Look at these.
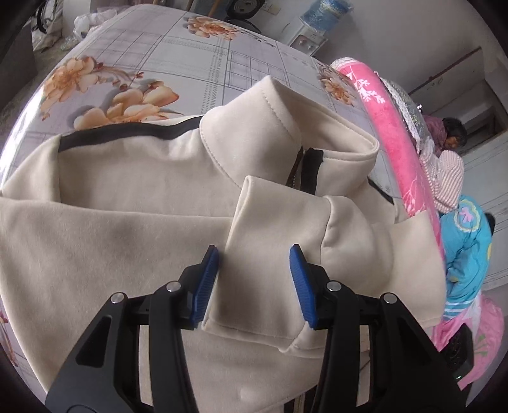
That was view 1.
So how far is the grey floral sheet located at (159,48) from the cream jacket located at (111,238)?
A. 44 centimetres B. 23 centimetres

B.

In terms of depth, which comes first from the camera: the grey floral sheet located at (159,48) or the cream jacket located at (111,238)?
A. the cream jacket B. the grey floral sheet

A.

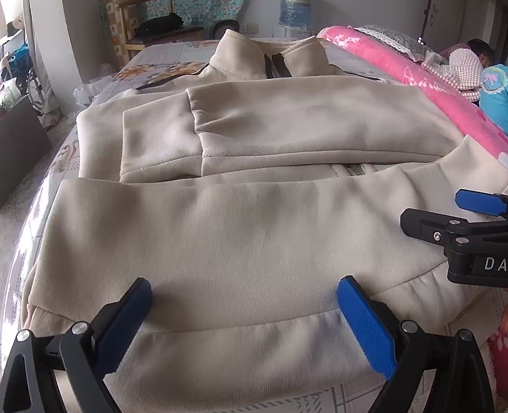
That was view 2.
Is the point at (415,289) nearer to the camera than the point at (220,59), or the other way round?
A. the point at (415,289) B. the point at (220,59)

A.

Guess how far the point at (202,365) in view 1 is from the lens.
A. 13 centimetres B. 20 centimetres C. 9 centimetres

C.

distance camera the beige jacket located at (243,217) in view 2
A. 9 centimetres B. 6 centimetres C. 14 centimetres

C.

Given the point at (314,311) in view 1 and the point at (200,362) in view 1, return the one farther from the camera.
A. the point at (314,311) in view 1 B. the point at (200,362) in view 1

B.

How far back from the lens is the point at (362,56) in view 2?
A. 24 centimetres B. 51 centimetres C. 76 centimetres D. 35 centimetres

B.

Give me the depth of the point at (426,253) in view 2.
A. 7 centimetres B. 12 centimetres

B.

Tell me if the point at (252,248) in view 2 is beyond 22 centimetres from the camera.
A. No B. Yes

A.

